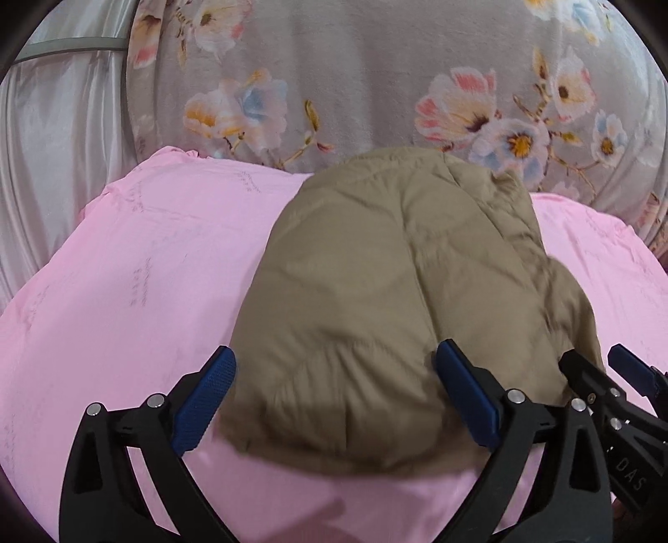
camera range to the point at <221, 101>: 45 cm
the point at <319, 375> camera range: 10 cm
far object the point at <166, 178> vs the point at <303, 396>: the point at <166, 178>
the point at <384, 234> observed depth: 16 cm
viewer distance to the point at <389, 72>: 37 cm
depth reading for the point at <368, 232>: 16 cm
